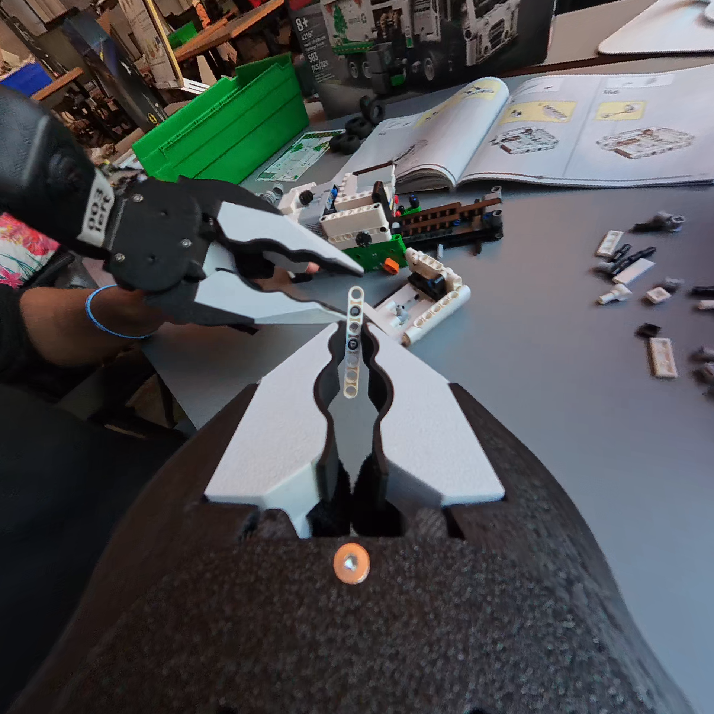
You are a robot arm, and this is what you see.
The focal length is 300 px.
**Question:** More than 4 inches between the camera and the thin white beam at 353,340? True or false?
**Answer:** true

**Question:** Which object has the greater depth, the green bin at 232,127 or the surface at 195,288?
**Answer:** the green bin at 232,127

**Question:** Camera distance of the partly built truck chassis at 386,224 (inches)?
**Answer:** 9.7 inches

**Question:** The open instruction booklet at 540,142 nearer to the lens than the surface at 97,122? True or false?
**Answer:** true

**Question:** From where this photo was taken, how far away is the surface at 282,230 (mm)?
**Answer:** 199 millimetres

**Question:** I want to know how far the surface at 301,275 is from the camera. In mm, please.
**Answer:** 317 millimetres

